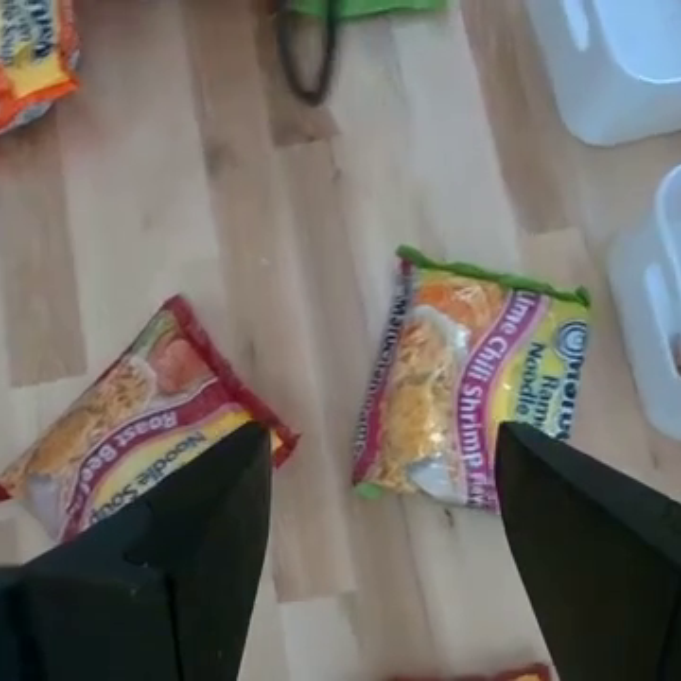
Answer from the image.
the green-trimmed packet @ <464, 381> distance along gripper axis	196 mm
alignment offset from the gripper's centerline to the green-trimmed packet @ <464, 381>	58 mm right; 74 mm down
